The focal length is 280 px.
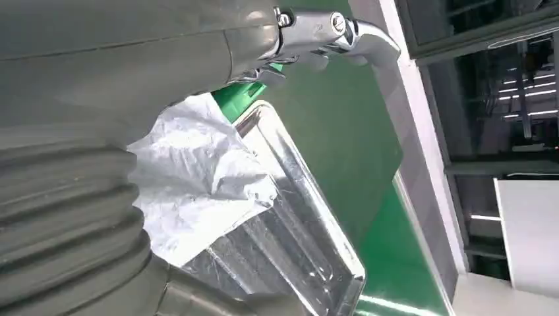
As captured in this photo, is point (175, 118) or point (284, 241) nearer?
point (175, 118)

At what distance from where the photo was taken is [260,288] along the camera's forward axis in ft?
0.98

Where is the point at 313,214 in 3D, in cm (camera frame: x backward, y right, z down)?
(-36.2, 3.7, 7.1)

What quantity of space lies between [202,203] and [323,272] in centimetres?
27.2

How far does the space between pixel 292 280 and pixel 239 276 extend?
0.264 ft

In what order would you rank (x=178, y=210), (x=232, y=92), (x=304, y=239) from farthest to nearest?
(x=304, y=239)
(x=232, y=92)
(x=178, y=210)

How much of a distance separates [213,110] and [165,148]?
0.128ft

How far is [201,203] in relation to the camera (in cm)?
14.7

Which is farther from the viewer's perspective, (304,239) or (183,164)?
(304,239)

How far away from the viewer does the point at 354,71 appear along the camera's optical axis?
22.84 inches

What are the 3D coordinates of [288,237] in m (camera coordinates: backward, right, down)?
(-0.335, 0.004, 0.093)

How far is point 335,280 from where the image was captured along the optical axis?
15.00 inches

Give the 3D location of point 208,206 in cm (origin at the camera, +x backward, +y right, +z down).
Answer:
(-14.9, -4.0, 2.5)

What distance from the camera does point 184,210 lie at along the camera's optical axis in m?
0.14

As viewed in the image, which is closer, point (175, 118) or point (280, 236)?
point (175, 118)

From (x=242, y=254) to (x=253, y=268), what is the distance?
0.02 m

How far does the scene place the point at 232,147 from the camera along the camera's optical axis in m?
0.17

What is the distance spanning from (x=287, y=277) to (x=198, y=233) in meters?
0.21

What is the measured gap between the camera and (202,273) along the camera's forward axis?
0.823 ft

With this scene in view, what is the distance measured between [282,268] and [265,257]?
0.101 feet

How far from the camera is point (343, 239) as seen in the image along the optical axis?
38.6 cm

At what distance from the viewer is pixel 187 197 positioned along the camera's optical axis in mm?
144

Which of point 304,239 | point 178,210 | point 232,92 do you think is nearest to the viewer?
point 178,210
